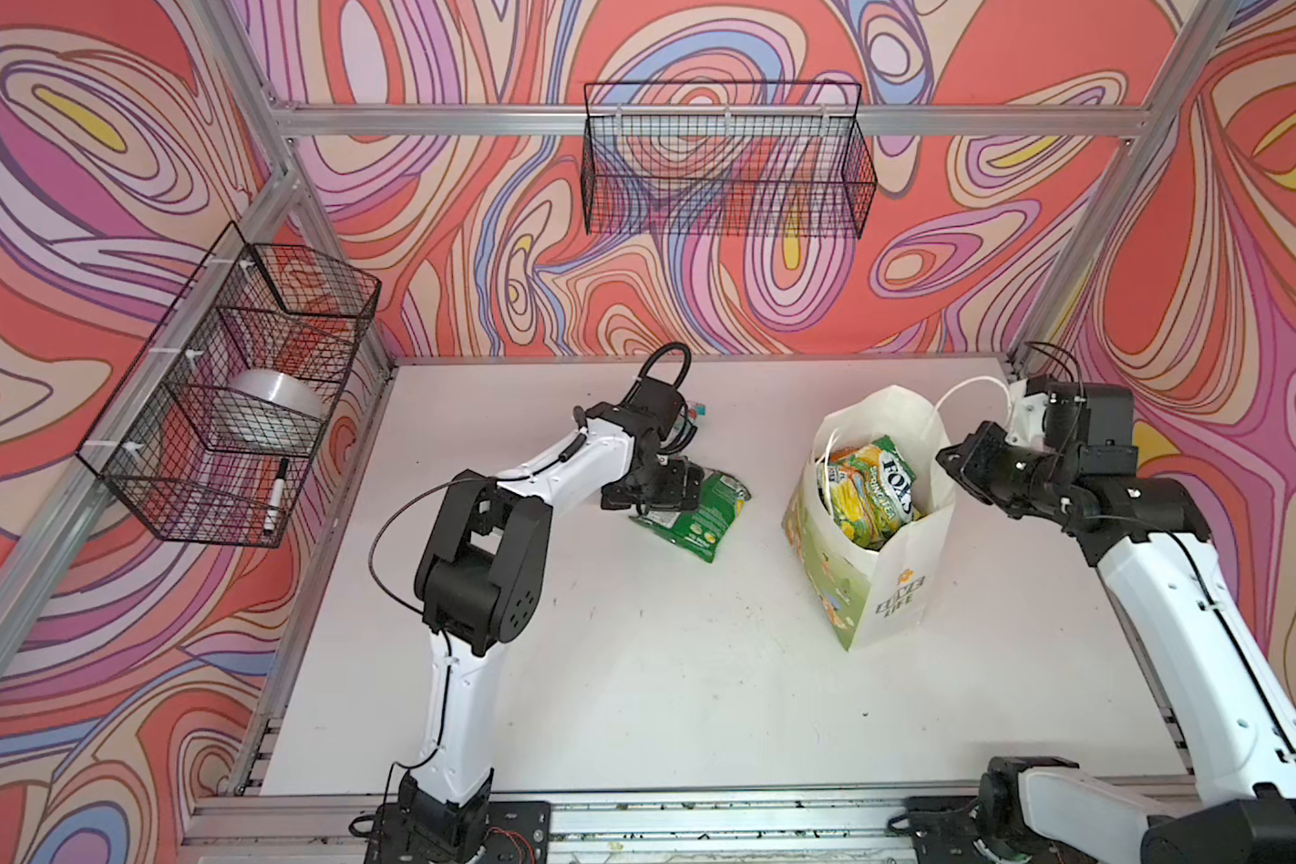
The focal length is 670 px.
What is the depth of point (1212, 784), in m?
0.416
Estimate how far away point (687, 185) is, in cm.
102.7
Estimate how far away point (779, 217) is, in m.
1.072
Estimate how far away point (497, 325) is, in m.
1.222
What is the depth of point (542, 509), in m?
0.555
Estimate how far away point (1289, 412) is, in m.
0.726
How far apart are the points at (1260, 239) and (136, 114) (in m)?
1.247
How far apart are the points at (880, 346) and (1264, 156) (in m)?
0.604
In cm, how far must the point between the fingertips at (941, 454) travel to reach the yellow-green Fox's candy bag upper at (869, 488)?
9.5
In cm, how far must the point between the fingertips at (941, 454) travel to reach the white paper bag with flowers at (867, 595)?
18.9
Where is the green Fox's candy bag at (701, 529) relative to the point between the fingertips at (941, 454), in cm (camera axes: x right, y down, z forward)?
-27.7, 11.8, 18.3
